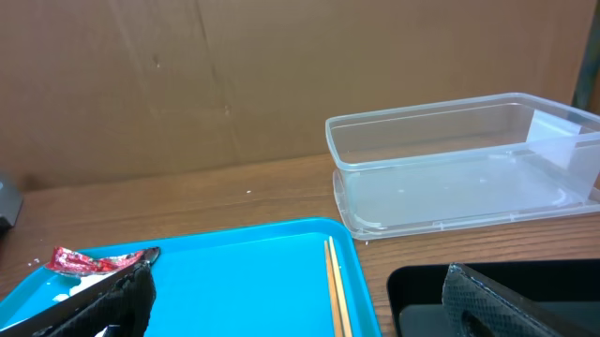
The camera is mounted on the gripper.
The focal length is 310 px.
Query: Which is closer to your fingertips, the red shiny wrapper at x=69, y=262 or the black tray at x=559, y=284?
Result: black tray
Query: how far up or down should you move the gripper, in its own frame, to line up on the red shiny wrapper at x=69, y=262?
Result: down 18.8 cm
